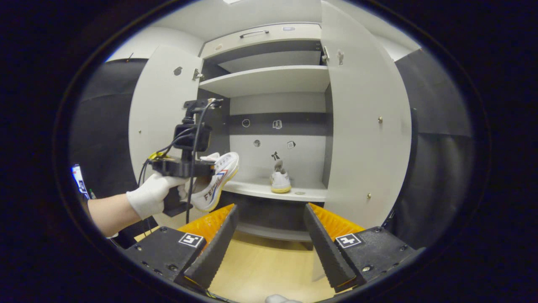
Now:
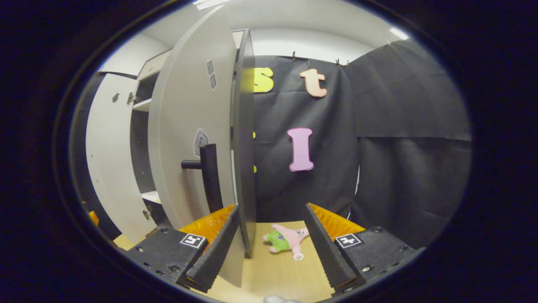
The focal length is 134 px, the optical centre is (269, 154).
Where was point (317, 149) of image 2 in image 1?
hidden
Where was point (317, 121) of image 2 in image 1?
hidden
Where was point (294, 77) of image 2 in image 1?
hidden
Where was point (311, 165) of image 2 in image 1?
hidden
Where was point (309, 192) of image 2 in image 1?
hidden
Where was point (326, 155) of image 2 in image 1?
hidden
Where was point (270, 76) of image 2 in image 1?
hidden
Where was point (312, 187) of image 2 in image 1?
hidden
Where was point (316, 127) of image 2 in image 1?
hidden
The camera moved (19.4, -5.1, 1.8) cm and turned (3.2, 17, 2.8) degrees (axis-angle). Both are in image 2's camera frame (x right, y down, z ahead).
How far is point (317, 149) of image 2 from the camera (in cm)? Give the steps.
Same point in image 1: hidden, so can't triangulate
Depth by eye ≈ 88.6 cm
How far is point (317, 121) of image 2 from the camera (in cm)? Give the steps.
Same point in image 1: hidden, so can't triangulate
Depth by eye ≈ 86.7 cm
